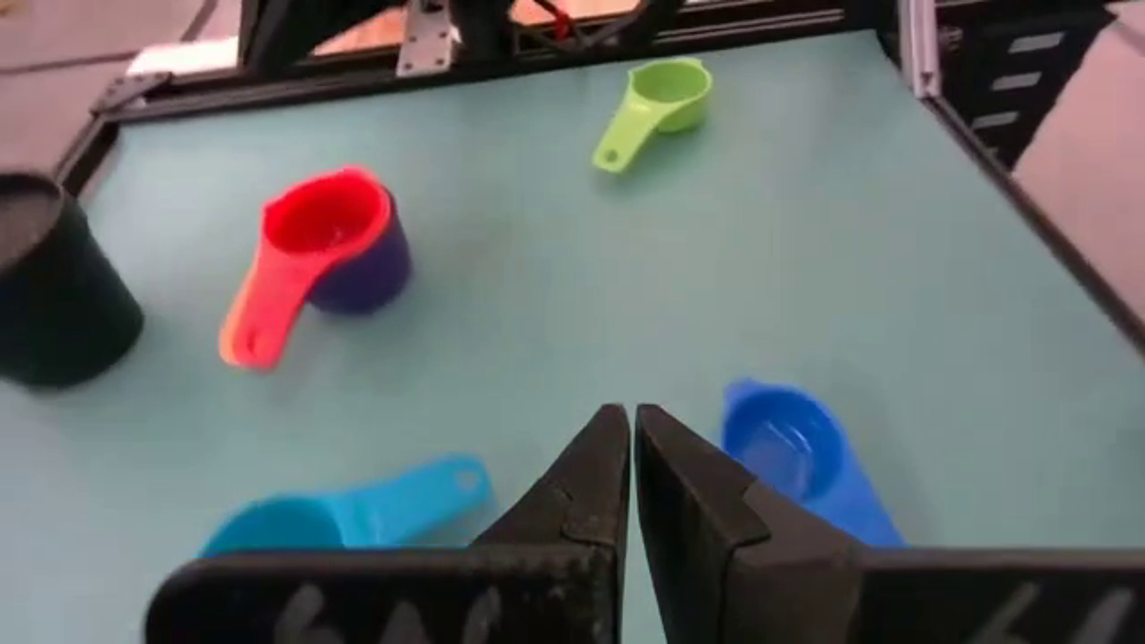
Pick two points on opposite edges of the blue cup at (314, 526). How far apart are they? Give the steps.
True size: about 13.0 cm
Edge pixels: (202, 552), (490, 486)
Size in pixels = sqrt((490 - 202)^2 + (552 - 486)^2) = 295 px
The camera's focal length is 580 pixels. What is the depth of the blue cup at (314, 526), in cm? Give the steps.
Distance from the camera = focal length * true size / size in pixels = 580 * 13.0 / 295 = 25.6 cm
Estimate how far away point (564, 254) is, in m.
0.402
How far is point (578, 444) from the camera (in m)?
0.087
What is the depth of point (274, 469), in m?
0.320
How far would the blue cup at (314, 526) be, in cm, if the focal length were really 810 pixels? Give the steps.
Distance from the camera = focal length * true size / size in pixels = 810 * 13.0 / 295 = 35.7 cm
